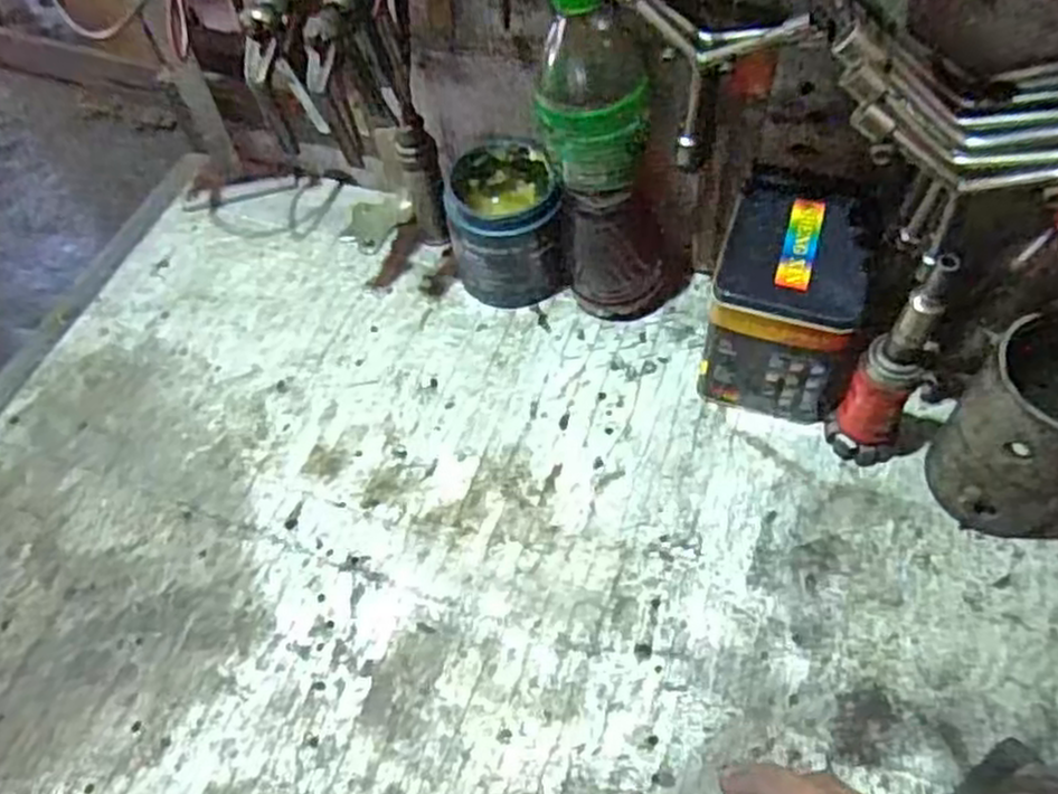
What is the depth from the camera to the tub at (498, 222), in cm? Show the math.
Opposite edges: (504, 136), (504, 308)
True size across the line of sight ≈ 14.0 cm
Size in the image = 308 - 136 = 172 px
Focal length ≈ 850 px
Depth = focal length * true size / size in the image = 850 * 14.0 / 172 = 69.2 cm
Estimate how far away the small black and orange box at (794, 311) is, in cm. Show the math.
Opposite edges: (812, 174), (770, 415)
True size across the line of sight ≈ 17.6 cm
Size in the image = sqrt((812 - 770)^2 + (415 - 174)^2) = 245 px
Depth = focal length * true size / size in the image = 850 * 17.6 / 245 = 61.1 cm
